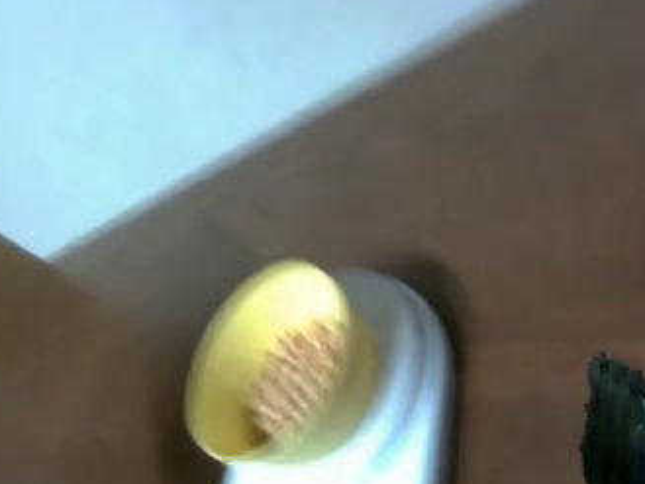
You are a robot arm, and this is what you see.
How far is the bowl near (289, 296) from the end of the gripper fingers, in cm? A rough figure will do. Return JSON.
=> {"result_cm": 30}
